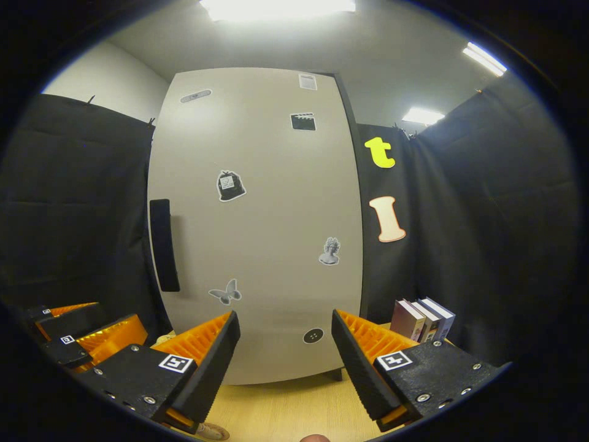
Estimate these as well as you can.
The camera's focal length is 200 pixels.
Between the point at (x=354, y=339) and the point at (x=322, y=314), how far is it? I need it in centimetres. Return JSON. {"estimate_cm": 26}
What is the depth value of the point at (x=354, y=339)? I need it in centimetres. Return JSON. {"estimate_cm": 10}
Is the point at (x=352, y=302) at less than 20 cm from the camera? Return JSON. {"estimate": false}
